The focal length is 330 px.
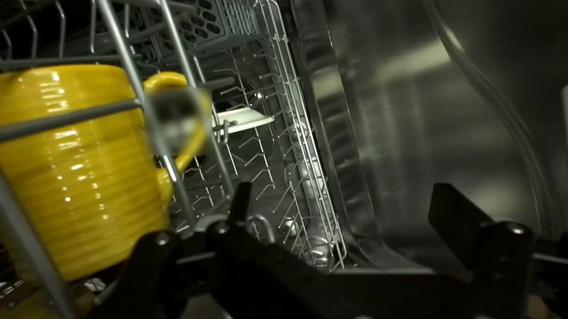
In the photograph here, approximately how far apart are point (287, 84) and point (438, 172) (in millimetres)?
311

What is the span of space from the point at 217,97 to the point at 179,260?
20.95 inches

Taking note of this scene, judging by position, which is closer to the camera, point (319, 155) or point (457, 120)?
point (457, 120)

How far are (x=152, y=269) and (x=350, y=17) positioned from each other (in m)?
0.518

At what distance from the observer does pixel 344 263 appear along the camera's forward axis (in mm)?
676

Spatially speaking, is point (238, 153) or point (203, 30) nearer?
point (203, 30)

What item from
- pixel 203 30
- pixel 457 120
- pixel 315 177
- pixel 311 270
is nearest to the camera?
pixel 311 270

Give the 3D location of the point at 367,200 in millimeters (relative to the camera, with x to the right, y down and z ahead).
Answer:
(166, 81, 651)

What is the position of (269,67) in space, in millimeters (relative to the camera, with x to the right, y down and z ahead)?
(-26, -162, 571)

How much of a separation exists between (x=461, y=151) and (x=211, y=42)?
1.429ft

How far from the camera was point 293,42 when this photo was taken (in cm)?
58.1

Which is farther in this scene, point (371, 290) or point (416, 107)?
point (416, 107)

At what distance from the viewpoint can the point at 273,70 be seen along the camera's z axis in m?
0.572

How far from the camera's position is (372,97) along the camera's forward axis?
22.77 inches

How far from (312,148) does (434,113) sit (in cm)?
22.3

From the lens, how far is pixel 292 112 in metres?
0.603

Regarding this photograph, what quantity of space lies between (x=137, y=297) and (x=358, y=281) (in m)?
0.059

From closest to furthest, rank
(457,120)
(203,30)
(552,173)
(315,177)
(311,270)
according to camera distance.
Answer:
1. (311,270)
2. (552,173)
3. (203,30)
4. (457,120)
5. (315,177)

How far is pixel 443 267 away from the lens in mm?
605

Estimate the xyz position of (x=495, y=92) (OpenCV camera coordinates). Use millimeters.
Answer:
(189, -60, 291)

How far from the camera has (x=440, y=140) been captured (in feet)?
1.829

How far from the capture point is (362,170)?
63.7 centimetres

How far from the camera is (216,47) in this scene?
1.545 ft
